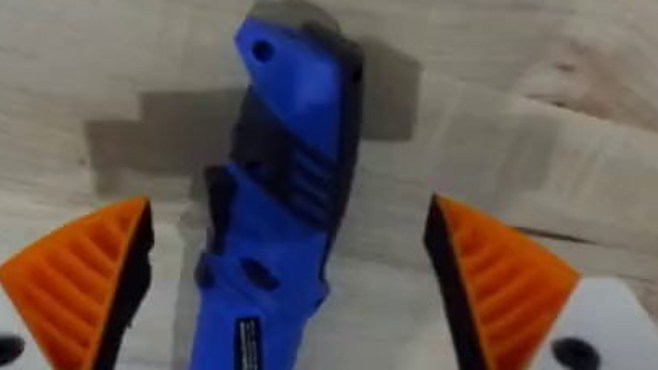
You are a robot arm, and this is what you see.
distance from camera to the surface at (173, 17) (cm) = 20.8
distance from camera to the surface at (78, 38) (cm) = 20.8
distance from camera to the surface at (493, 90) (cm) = 23.9
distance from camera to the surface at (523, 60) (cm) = 23.5
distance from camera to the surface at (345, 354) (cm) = 30.6
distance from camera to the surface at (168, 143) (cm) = 23.2
